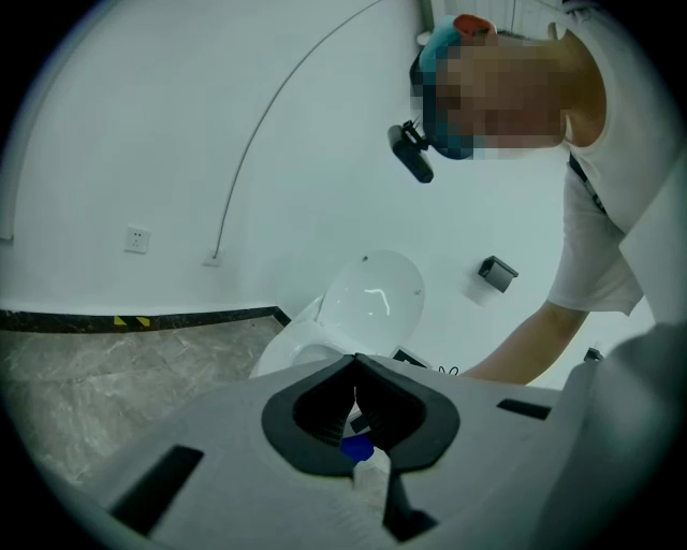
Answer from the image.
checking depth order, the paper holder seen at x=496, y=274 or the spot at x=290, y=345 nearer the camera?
spot at x=290, y=345
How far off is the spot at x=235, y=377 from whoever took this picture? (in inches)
22.8
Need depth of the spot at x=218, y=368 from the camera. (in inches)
22.0
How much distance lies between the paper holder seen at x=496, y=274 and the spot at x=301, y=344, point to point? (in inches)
36.6
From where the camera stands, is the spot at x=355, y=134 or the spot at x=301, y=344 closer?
spot at x=301, y=344
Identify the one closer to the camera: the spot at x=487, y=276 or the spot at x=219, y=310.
spot at x=487, y=276
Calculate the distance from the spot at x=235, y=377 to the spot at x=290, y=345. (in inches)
18.5
